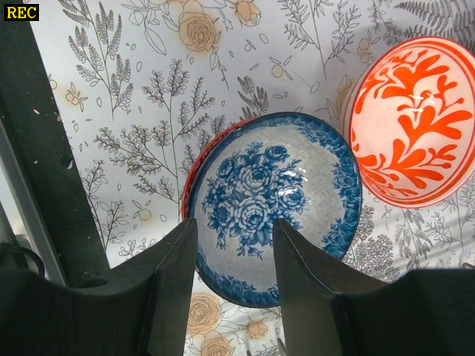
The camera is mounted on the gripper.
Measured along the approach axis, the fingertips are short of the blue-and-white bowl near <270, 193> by 62 millimetres.
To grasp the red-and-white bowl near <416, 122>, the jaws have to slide right.
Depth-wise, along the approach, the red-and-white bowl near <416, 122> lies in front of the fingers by 122 millimetres.
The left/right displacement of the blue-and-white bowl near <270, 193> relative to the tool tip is 23 millimetres right.
